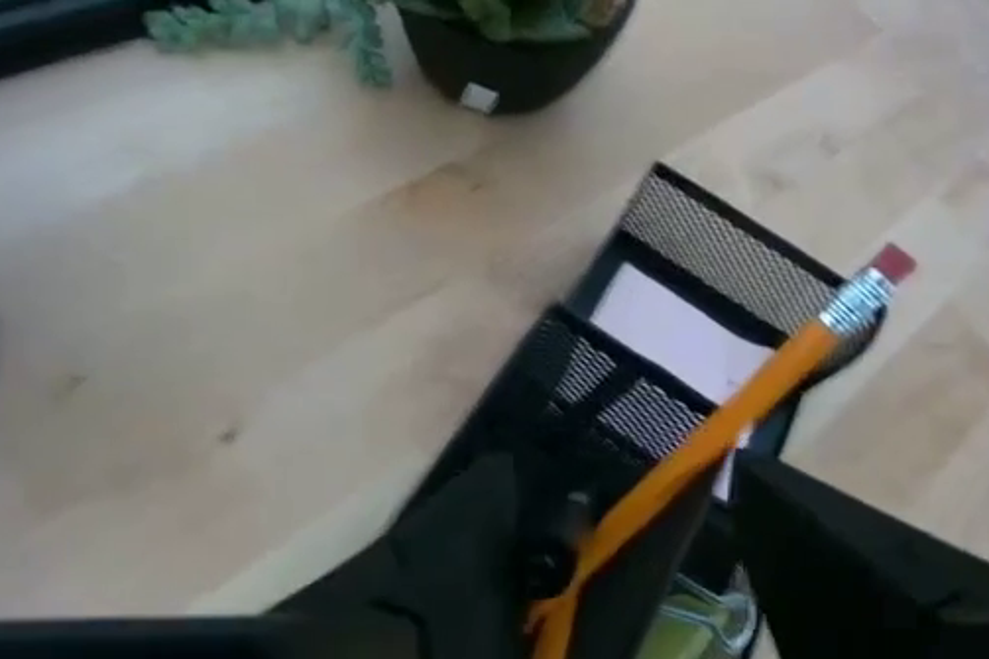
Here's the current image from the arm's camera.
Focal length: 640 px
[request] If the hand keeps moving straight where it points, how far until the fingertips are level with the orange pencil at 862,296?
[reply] 1.1 inches
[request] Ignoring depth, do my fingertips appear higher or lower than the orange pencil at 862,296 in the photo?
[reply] lower
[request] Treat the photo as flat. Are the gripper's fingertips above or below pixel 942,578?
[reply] above
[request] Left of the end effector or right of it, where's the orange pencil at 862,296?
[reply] right
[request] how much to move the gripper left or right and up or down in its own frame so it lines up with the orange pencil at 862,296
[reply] 2.0 inches to the right / 1.0 inches up
